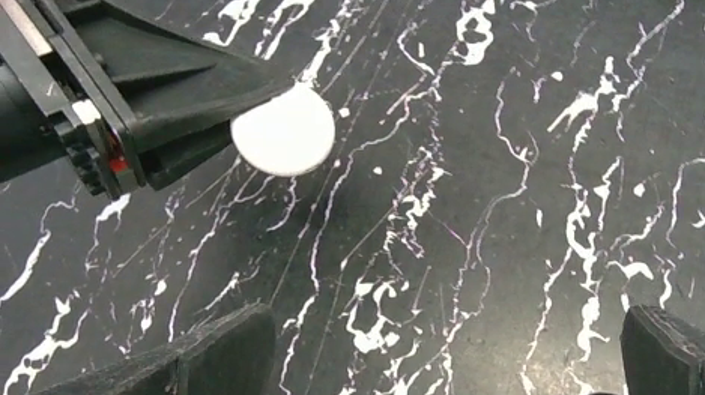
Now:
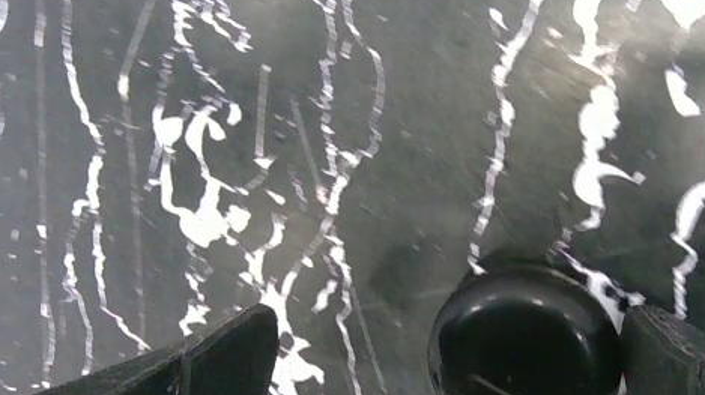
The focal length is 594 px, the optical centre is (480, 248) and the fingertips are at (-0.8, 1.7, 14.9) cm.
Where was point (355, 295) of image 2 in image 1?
[453, 387]
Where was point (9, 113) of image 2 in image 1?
[264, 267]
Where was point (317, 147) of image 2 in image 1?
[448, 308]
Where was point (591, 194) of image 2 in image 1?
[585, 345]
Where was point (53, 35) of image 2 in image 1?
[311, 234]
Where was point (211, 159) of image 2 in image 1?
[384, 307]
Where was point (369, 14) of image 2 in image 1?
[488, 252]
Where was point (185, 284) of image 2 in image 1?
[345, 374]
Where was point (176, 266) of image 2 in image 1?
[343, 363]
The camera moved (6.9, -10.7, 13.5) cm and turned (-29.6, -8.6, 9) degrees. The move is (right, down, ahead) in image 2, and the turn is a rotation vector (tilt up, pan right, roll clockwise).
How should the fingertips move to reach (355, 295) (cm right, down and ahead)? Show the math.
Same point in image 1: (453, 387)
Lens distortion: small
With the camera's turn undone = (453, 387) rotated by (29.6, 8.6, -9) degrees = (542, 69)
Parallax in y = 69 - 295 = -226 px
Pixels from centre = 69 - 248 = -179 px
Depth = (focal length × move down - pixels from centre × move ahead) / parallax = (594 × (-10.7) - (-179) × 13.5) / (-226) = (-6355.8 - (-2416.5)) / (-226) = -3939.3 / (-226) = 17.4 cm
Right of the camera = (x - centre x) × depth / focal length = (355 - 480) × 17.4 / 594 = -3.7 cm
Down from the camera = (y - centre y) × depth / focal length = (295 - 248) × 17.4 / 594 = 1.4 cm
From the fingertips = (right, down, depth) - fingertips = (-3.7, 1.4, 17.4) - (-0.8, 1.7, 14.9) = (-2.9, -0.3, 2.5) cm
Between the fingers? no
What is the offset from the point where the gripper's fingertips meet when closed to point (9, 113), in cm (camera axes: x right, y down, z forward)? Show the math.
Same point in image 1: (264, 267)
Lens distortion: small
With the camera's turn undone = (264, 267) rotated by (29.6, 8.6, -9) degrees = (324, -26)
Parallax in x = 324 - 9 = 315 px
Pixels from centre = 324 - 480 = -156 px
Depth = (focal length × move right - pixels from centre × move ahead) / parallax = (594 × 6.9 - (-156) × 13.5) / 315 = (4098.6 - (-2106)) / 315 = 6204.6 / 315 = 19.7 cm
Right of the camera ≈ -15.9 cm
Down from the camera ≈ -4.6 cm
From the fingertips = (right, down, depth) - fingertips = (-15.9, -4.6, 19.7) - (-0.8, 1.7, 14.9) = (-15.1, -6.3, 4.8) cm
Between the fingers? no
